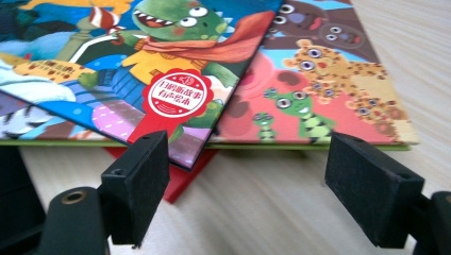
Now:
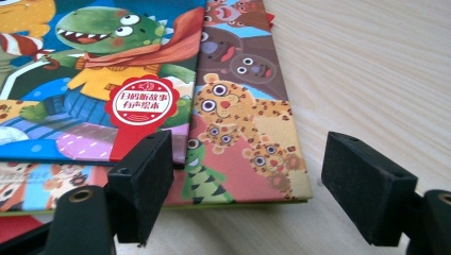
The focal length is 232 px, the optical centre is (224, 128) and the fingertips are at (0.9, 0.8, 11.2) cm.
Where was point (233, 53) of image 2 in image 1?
[320, 23]
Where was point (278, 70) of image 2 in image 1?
[365, 37]
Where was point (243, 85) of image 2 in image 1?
[335, 49]
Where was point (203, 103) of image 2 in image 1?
[301, 63]
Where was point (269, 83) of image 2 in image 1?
[360, 48]
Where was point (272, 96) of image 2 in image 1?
[365, 59]
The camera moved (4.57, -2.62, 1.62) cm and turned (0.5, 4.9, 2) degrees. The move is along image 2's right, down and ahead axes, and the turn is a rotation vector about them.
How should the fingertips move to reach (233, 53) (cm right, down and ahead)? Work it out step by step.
Same point in image 1: (320, 23)
Lens distortion: small
With the camera's turn undone = (320, 23) rotated by (-0.5, -4.9, -2) degrees = (294, 26)
Shift in x = 294 - 233 = 61 px
Pixels from centre = 294 - 224 = 70 px
Depth = (focal length · move right - pixels from centre · move ahead) / shift = (232 · 4.57 - 70 · 1.62) / 61 = (1060.24 - 113.4) / 61 = 946.84 / 61 = 15.5 cm
Right of the camera = (x - centre x) · depth / focal length = (233 - 224) · 15.5 / 232 = 0.6 cm
Down from the camera = (y - centre y) · depth / focal length = (53 - 128) · 15.5 / 232 = -5.0 cm
Offset = (right, down, depth) - fingertips = (0.6, -5.0, 15.5) - (0.9, 0.8, 11.2) = (-0.3, -5.8, 4.3) cm
Would closing now pinch that exact spot? no
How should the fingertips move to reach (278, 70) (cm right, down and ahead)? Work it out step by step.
Same point in image 1: (365, 37)
Lens distortion: small
With the camera's turn undone = (365, 37) rotated by (-0.5, -4.9, -2) degrees = (336, 39)
Shift in x = 336 - 278 = 58 px
Pixels from centre = 336 - 224 = 112 px
Depth = (focal length · move right - pixels from centre · move ahead) / shift = (232 · 4.57 - 112 · 1.62) / 58 = (1060.24 - 181.44) / 58 = 878.8 / 58 = 15.2 cm
Right of the camera = (x - centre x) · depth / focal length = (278 - 224) · 15.2 / 232 = 3.5 cm
Down from the camera = (y - centre y) · depth / focal length = (70 - 128) · 15.2 / 232 = -3.8 cm
Offset = (right, down, depth) - fingertips = (3.5, -3.8, 15.2) - (0.9, 0.8, 11.2) = (2.6, -4.6, 4.0) cm
Would closing now pinch that exact spot? no
